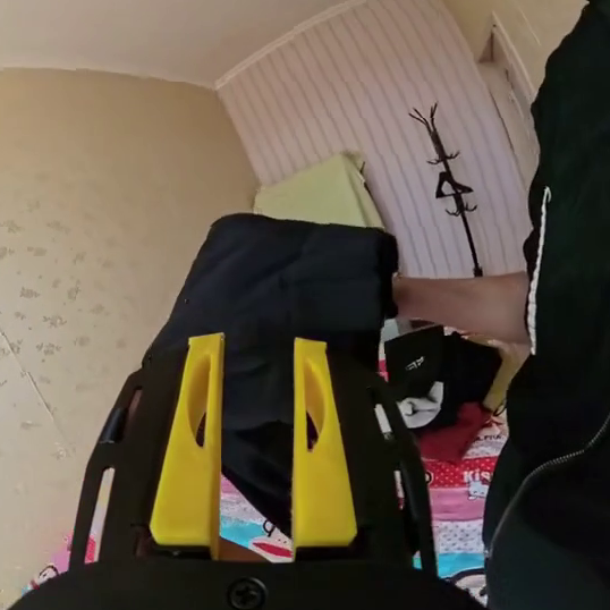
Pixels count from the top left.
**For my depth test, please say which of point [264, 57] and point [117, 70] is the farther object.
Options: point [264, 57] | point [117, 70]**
point [264, 57]

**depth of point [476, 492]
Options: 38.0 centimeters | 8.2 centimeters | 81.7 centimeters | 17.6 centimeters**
81.7 centimeters

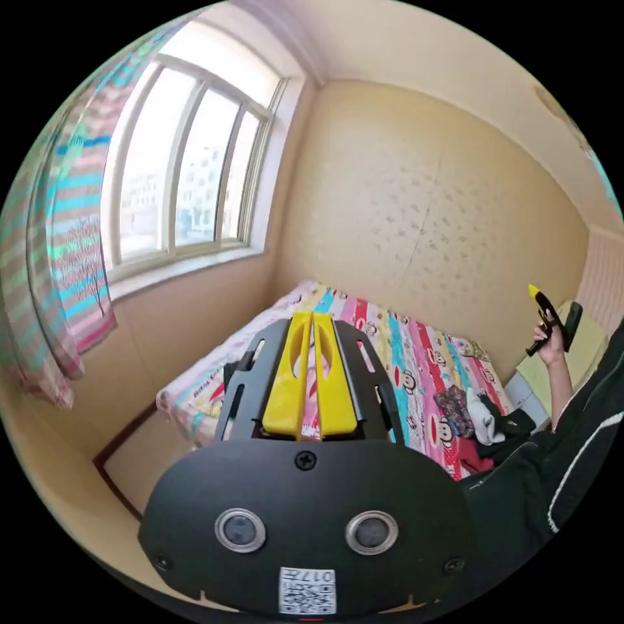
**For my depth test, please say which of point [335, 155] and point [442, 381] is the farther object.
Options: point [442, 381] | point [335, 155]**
point [335, 155]

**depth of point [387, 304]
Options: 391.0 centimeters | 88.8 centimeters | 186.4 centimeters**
186.4 centimeters

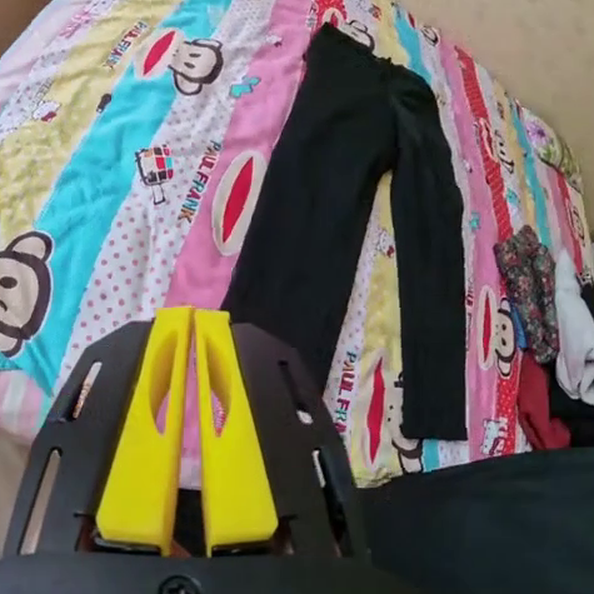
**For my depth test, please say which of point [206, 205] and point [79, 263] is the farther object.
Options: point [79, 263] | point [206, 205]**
point [206, 205]

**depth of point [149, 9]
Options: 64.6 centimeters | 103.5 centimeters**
64.6 centimeters

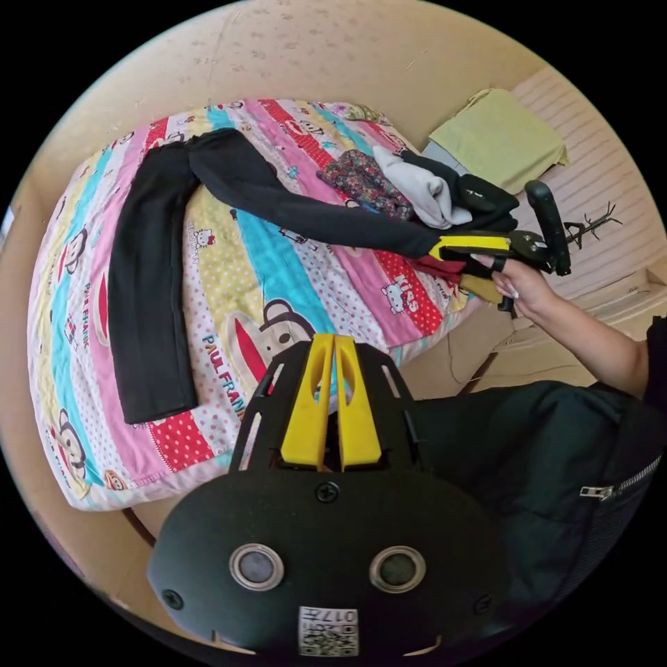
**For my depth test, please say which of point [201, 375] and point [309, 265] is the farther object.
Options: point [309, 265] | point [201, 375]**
point [309, 265]

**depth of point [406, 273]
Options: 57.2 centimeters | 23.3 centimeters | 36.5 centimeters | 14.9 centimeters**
57.2 centimeters

